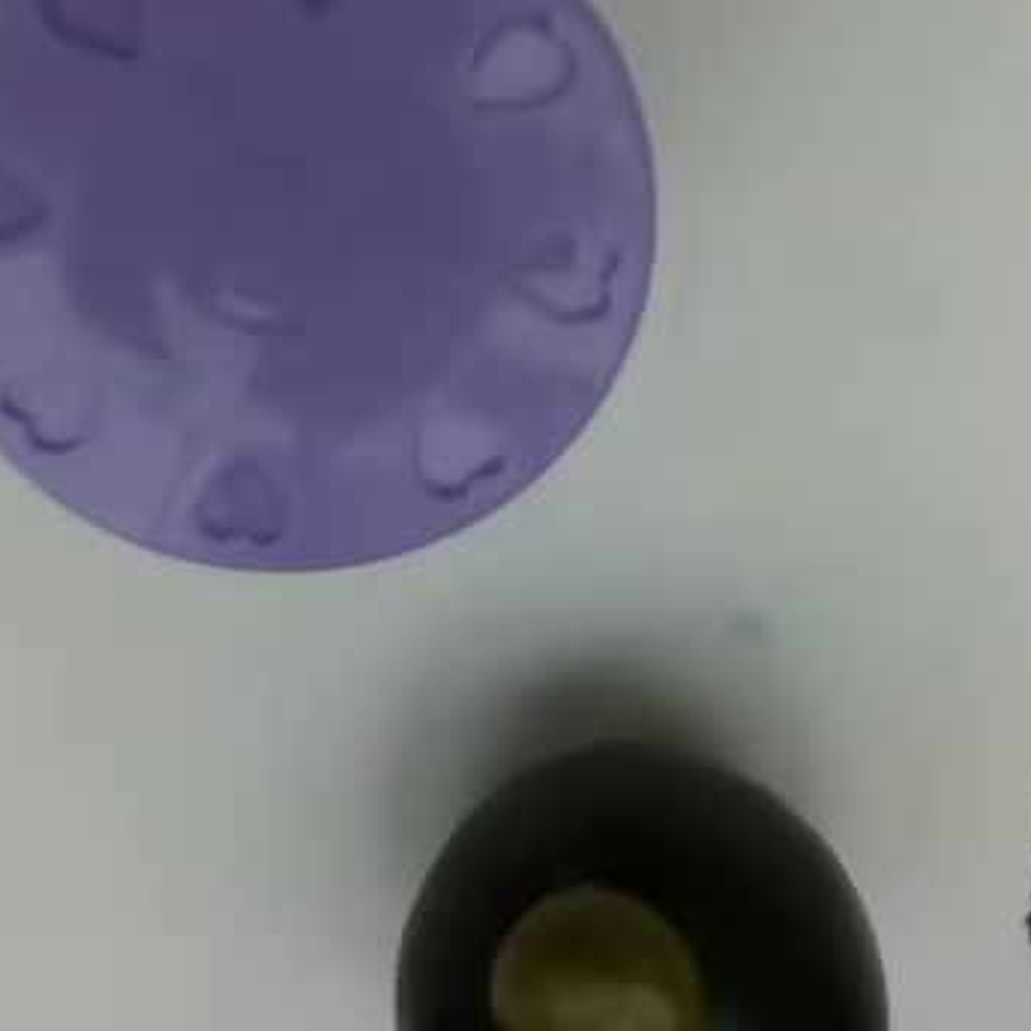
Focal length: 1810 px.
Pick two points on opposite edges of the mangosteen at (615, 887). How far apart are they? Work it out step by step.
Physical size ~ 5.3 cm
Edge pixels: (424, 887), (852, 887)
Size in the image = 852 - 424 = 428 px
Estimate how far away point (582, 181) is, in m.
0.177
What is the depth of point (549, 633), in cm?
24.7
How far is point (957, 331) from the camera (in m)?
0.235
